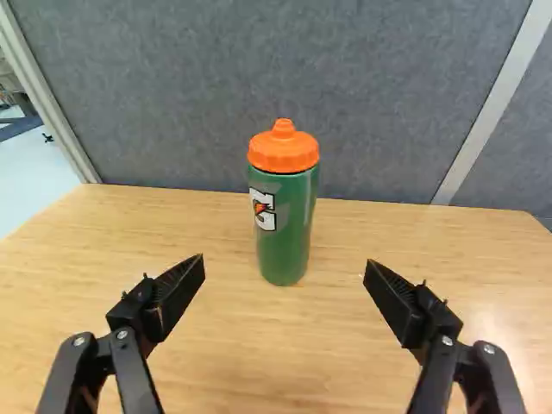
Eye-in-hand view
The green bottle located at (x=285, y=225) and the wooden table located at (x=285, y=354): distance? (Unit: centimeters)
~14.8 centimetres
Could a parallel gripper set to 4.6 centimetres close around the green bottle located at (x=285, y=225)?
No
